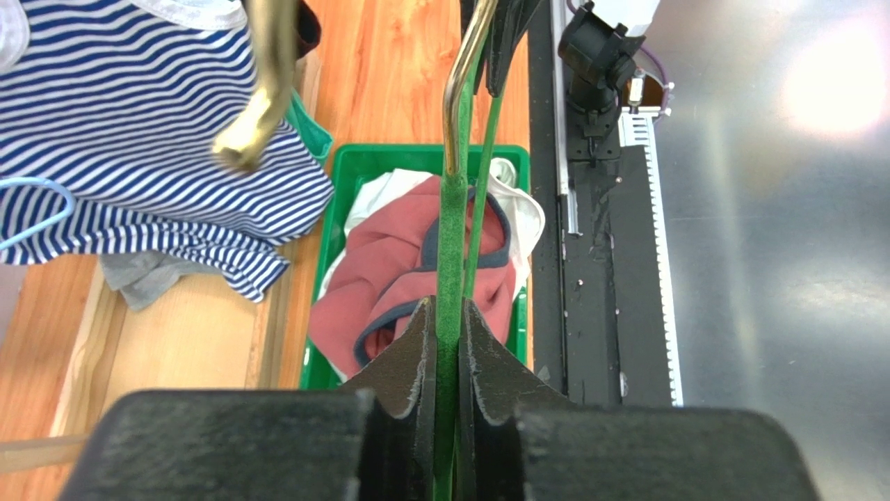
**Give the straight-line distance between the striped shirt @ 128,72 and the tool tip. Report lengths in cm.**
31.9

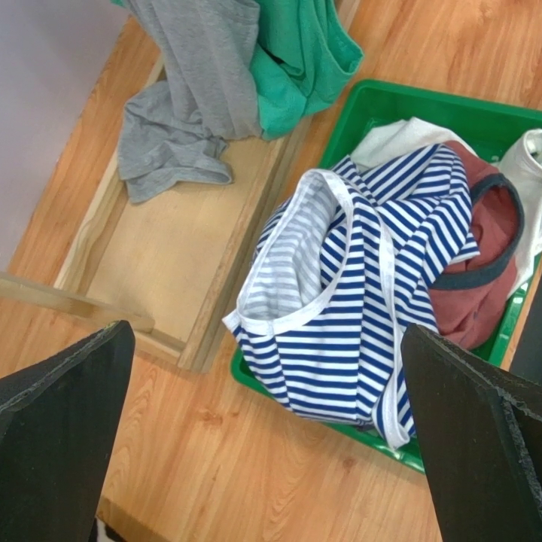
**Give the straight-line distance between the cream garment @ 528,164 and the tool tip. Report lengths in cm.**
41.6

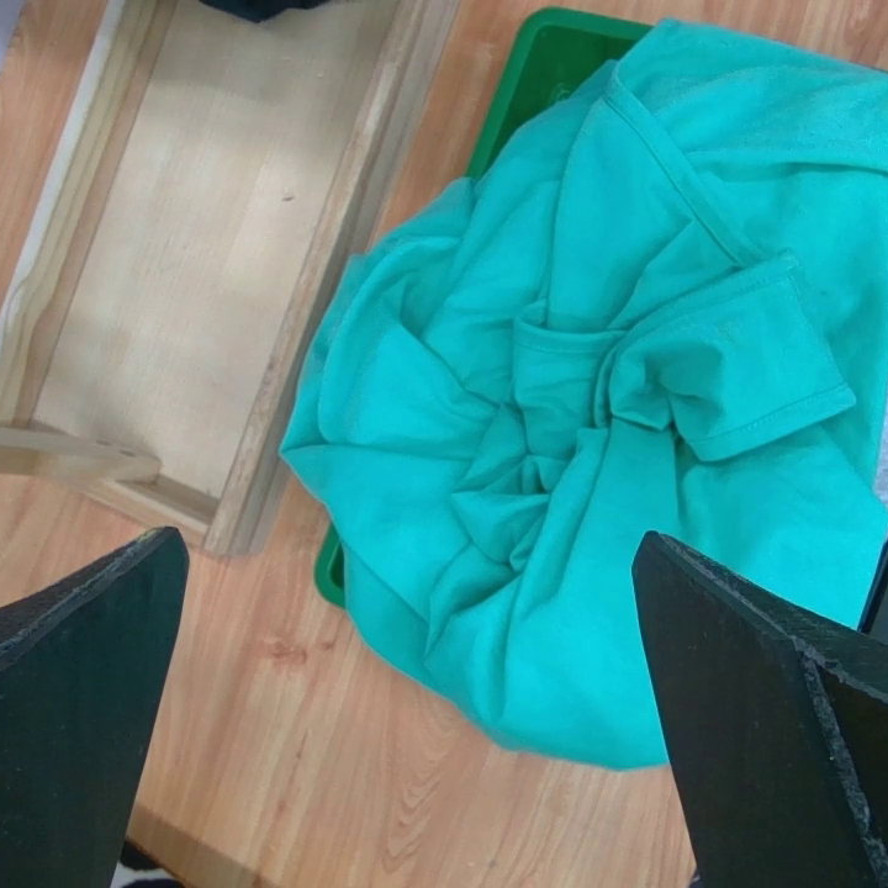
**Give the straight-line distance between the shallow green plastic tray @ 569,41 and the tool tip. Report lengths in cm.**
42.3

